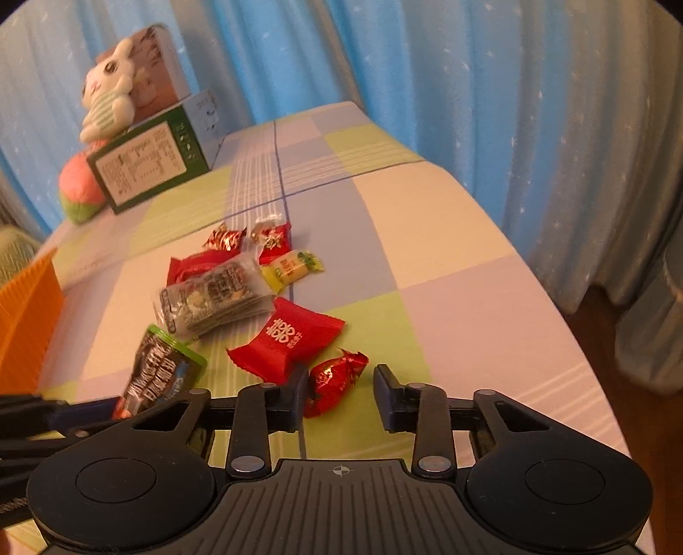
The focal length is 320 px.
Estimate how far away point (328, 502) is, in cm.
4.8
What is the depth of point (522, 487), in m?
0.045
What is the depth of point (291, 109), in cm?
70.1
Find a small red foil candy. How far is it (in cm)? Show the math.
Location: (335, 382)
Edges: (312, 368), (345, 394)
Size in pixels = sqrt((345 - 312)**2 + (394 - 368)**2) = 42 px
Physical size ~ 2.2 cm
Distance = focal length * physical size / size in pixels = 320 * 2.2 / 42 = 16.8 cm
